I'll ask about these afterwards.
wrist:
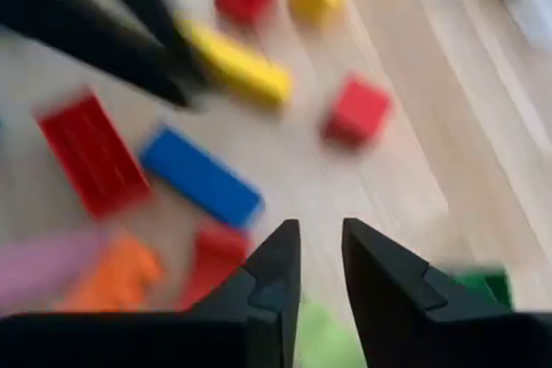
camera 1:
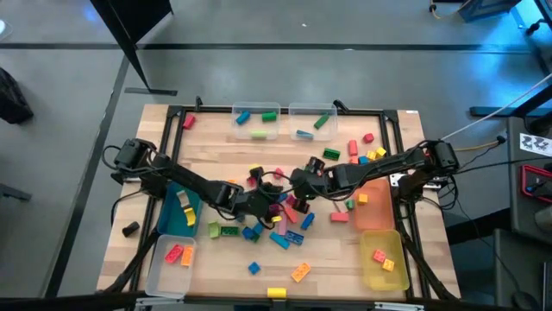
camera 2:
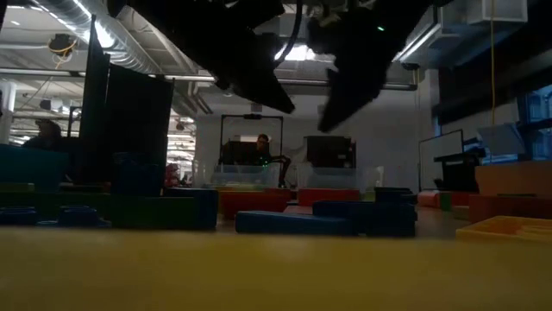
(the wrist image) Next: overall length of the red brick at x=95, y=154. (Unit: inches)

2.5

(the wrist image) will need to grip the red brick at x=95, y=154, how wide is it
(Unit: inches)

1.2

